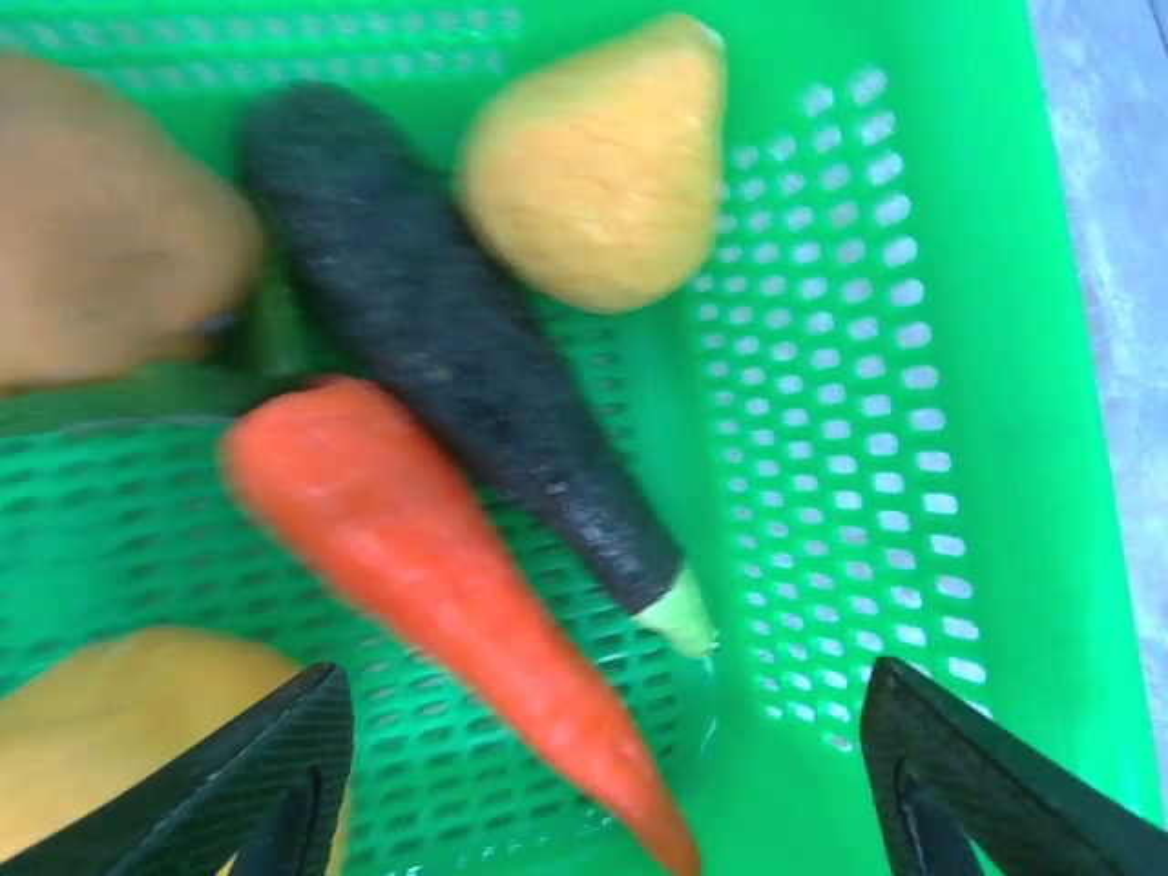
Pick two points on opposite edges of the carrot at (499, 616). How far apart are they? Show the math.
Real size ≈ 11.8 cm
Edge pixels: (265, 403), (652, 756)
Size in the image = √((652 - 265)² + (756 - 403)²) = 524 px
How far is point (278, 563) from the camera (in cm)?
17.2
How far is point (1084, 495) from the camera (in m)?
0.105
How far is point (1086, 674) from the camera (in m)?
0.106
